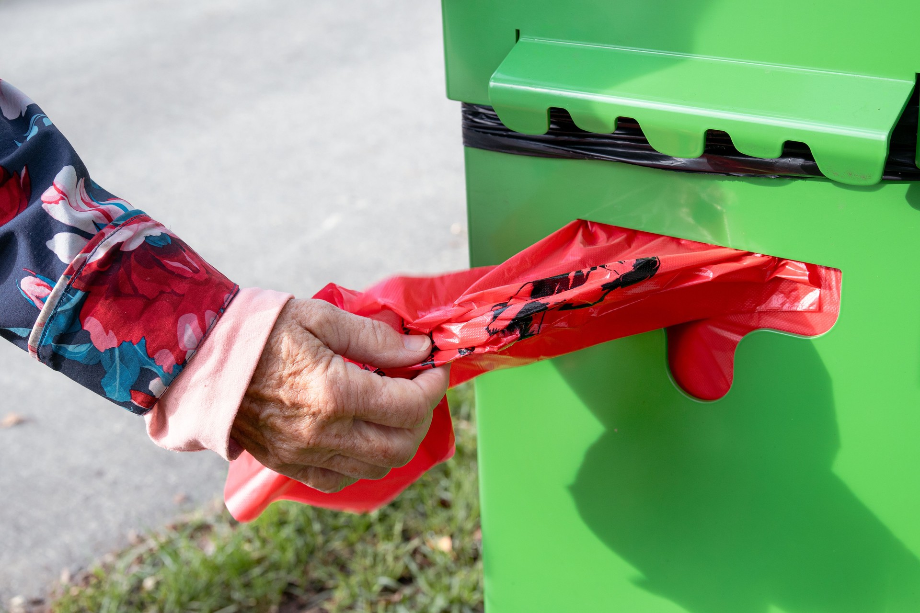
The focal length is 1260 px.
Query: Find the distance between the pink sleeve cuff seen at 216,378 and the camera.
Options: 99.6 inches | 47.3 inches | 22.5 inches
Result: 22.5 inches
